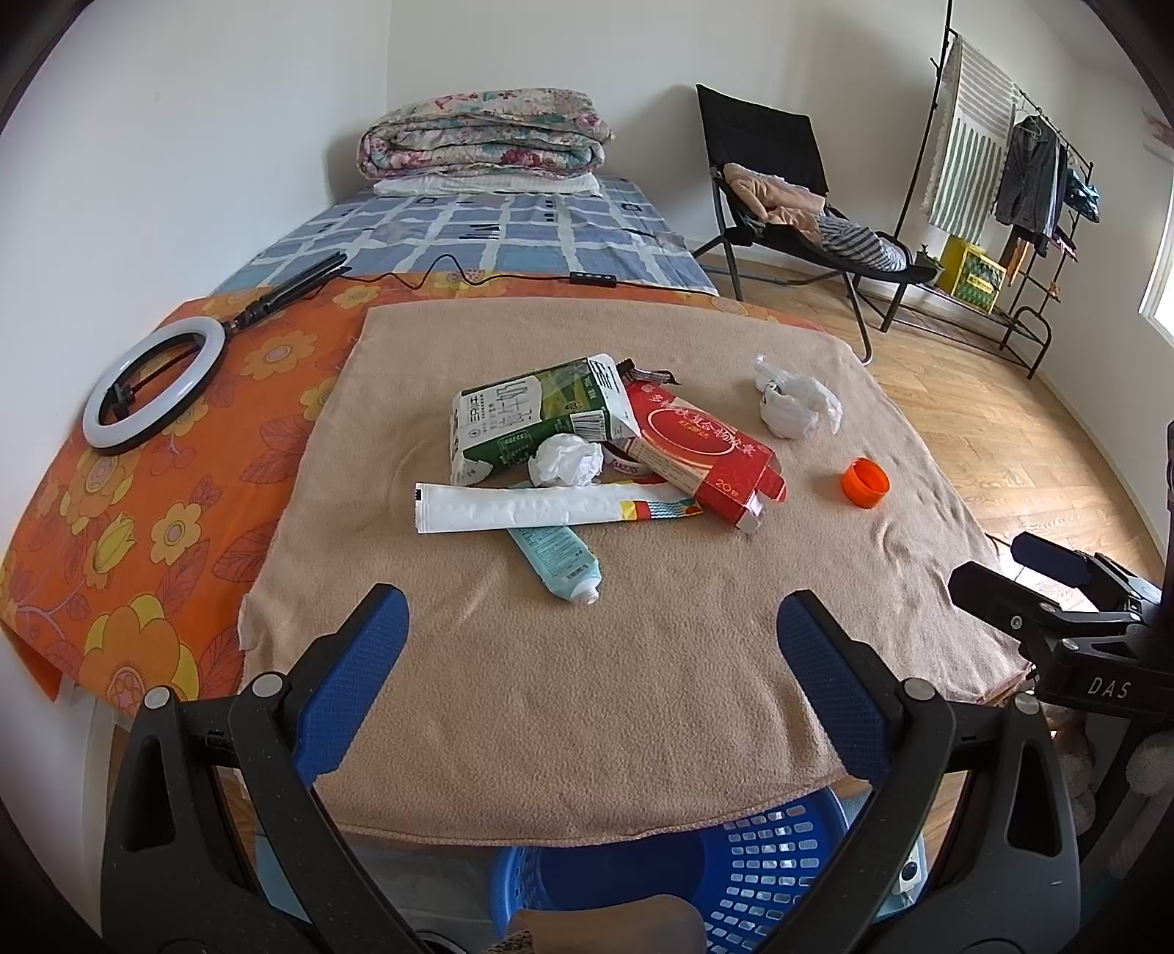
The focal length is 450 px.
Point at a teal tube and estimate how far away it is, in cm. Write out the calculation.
Position in the image: (562, 555)
Endpoints: (537, 575), (585, 543)
Size in pixels = √((585 − 537)² + (575 − 543)²) = 58 px
Actual size ≈ 3.6 cm
Depth = focal length × actual size / size in pixels = 450 × 3.6 / 58 = 27.9 cm
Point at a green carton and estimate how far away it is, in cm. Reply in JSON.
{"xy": [529, 419], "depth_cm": 31.7}
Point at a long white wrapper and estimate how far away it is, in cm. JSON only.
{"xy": [536, 507], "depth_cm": 28.8}
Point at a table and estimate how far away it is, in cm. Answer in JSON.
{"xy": [588, 705], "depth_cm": 22.6}
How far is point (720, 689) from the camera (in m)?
0.238
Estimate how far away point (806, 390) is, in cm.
39.4
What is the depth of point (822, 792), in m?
0.198
